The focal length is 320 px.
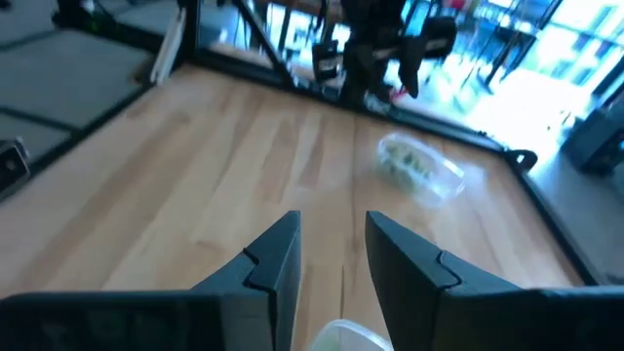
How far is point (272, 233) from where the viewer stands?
87mm

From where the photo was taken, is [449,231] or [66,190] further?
[449,231]

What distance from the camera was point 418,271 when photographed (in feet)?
0.230

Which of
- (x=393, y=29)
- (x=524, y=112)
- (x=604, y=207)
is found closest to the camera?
(x=393, y=29)

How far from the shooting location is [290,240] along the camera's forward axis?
8.2 centimetres

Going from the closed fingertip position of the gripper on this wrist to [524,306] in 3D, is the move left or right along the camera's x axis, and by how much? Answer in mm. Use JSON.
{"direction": "right", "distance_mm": 18}

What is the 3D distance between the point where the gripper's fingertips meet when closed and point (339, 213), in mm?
331

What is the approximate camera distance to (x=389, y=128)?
26.62 inches

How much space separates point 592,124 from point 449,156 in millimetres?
3301

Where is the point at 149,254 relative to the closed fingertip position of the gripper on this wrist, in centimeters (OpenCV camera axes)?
(-17.2, 6.3, 20.9)

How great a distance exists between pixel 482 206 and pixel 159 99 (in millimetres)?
577

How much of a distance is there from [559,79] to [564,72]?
8.6cm

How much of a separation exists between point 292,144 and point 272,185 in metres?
0.113

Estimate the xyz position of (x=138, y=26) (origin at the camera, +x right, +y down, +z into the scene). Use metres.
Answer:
(-0.364, -0.313, 0.670)

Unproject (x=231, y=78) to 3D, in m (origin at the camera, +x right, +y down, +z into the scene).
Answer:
(-0.165, -0.200, 0.665)

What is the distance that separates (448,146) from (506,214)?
195mm

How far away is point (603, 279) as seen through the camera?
44.4 cm

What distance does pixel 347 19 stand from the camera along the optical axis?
427mm

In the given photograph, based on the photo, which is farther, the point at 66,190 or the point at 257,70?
the point at 257,70

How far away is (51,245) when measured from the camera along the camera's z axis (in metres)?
0.299

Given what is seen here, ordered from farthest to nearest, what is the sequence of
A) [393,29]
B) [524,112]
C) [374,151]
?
[524,112], [374,151], [393,29]

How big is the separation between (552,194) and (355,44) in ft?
8.973

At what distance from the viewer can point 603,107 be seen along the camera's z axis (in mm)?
2897

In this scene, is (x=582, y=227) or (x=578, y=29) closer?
(x=582, y=227)

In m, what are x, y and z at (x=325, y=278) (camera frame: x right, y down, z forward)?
(0.016, 0.115, 0.351)

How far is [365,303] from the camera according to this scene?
0.340 m

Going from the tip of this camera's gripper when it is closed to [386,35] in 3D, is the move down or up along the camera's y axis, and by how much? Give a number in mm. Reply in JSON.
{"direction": "up", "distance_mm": 192}
